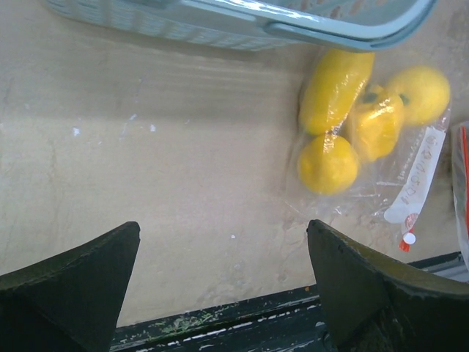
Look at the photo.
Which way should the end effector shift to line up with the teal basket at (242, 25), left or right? right
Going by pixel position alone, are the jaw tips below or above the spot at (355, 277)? above
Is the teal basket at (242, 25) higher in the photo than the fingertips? yes
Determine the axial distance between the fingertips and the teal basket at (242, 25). around 8.5 cm
